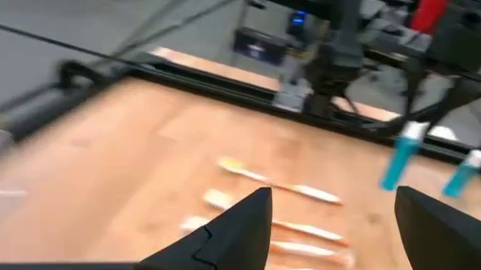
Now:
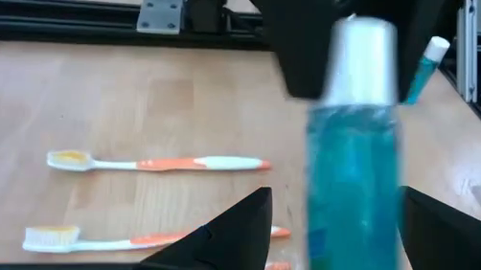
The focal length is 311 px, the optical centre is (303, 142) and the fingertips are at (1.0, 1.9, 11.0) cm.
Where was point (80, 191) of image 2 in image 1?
[232, 182]
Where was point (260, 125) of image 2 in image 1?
[340, 179]
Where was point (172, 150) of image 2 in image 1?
[284, 177]
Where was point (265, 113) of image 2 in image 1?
[345, 173]
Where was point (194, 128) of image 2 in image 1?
[298, 169]
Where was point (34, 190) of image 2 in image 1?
[210, 173]
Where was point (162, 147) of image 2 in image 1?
[279, 174]
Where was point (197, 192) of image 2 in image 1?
[295, 204]
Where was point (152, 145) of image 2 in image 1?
[274, 171]
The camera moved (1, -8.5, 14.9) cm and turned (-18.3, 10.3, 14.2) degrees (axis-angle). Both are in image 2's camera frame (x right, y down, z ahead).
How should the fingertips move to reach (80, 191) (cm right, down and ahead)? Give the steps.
Match in image 1: (232, 182)
Lens distortion: small
Without the rotation = (232, 182) rotated by (18.3, -10.3, -14.2) degrees = (170, 107)
Shift in x = 170 - 80 = 90 px
Pixels from centre = 170 - 303 = -133 px
Depth = (focal length * move right - pixels from centre * move ahead) / shift = (311 * 1 - (-133) * 14.9) / 90 = (311 - (-1981.7)) / 90 = 2292.7 / 90 = 25.5 cm
Right of the camera: about -18.6 cm
Down from the camera: about 4.1 cm
From the fingertips = (right, down, depth) - fingertips = (-18.6, 4.1, 25.5) - (1.0, 1.9, 11.0) = (-19.6, 2.2, 14.5) cm
Between the fingers? no
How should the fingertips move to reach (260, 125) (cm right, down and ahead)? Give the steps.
Match in image 1: (340, 179)
Lens distortion: small
Without the rotation = (340, 179) rotated by (18.3, -10.3, -14.2) degrees = (280, 76)
Shift in y = 76 - 125 = -49 px
Pixels from centre = 76 - 142 = -66 px
Depth = (focal length * move down - pixels from centre * move ahead) / shift = (311 * (-8.5) - (-66) * 14.9) / (-49) = (-2643.5 - (-983.4)) / (-49) = -1660.1 / (-49) = 33.9 cm
Right of the camera = (x - centre x) * depth / focal length = (260 - 303) * 33.9 / 311 = -4.7 cm
Down from the camera = (y - centre y) * depth / focal length = (125 - 142) * 33.9 / 311 = -1.9 cm
From the fingertips = (right, down, depth) - fingertips = (-4.7, -1.9, 33.9) - (1.0, 1.9, 11.0) = (-5.7, -3.8, 22.9) cm
Between the fingers? no
